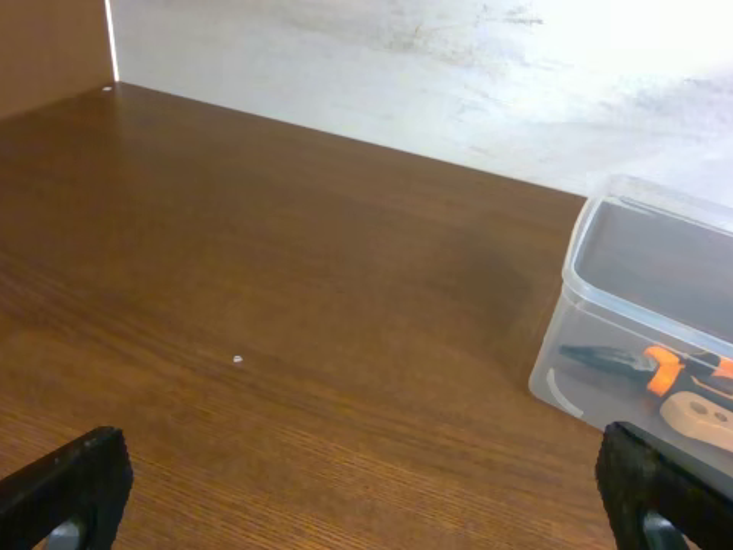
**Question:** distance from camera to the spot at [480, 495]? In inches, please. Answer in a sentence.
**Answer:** Seen from the camera, the spot at [480, 495] lies at a depth of 10.6 inches.

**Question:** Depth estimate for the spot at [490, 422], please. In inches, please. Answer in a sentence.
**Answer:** The image puts the spot at [490, 422] at a depth of 12.2 inches.

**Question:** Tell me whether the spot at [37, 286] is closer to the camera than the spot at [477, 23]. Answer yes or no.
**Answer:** Yes.

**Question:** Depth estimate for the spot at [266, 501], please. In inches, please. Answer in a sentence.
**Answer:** Seen from the camera, the spot at [266, 501] lies at a depth of 9.9 inches.

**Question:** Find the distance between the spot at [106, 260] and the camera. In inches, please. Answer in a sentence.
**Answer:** Along the camera's viewing axis, the spot at [106, 260] is 15.5 inches out.

